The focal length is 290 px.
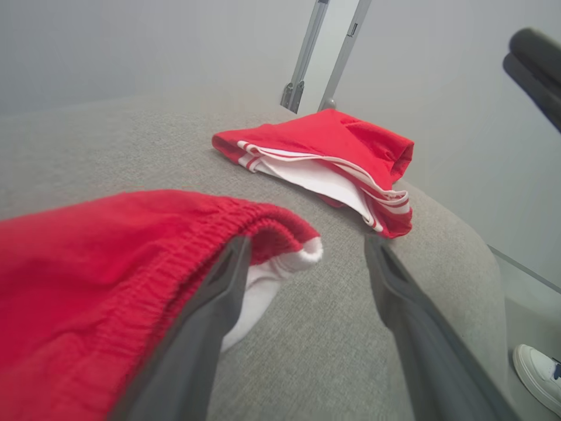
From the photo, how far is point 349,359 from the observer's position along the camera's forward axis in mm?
169

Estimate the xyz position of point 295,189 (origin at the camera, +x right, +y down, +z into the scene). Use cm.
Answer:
(1.5, -2.0, 27.2)

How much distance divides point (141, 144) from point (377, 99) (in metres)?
0.799

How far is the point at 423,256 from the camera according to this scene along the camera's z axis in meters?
0.269

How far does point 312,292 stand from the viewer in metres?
0.196

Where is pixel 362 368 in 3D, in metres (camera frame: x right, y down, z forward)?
(0.050, 0.098, 0.168)

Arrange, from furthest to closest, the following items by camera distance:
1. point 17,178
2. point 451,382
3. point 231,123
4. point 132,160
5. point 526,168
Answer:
point 526,168, point 231,123, point 132,160, point 17,178, point 451,382

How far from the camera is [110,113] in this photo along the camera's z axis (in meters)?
0.287

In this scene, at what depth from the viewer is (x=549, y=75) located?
8.7 cm

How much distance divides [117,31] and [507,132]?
3.196ft

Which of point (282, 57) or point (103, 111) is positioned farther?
point (282, 57)

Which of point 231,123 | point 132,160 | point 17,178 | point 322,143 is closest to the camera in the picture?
point 17,178

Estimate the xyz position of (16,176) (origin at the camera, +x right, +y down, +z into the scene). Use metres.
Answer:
(-0.167, -0.021, 0.194)

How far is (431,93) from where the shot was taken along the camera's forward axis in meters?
0.806

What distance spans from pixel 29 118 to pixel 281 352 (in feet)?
0.885

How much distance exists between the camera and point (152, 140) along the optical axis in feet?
0.873

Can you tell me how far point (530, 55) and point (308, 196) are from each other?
19.7 cm

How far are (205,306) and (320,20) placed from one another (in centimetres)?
95.2

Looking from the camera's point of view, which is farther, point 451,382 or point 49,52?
point 49,52

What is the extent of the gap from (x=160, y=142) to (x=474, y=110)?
2.870 ft

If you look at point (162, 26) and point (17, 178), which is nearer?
point (17, 178)

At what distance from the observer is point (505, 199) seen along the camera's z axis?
858mm

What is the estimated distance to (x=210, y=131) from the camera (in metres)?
0.308
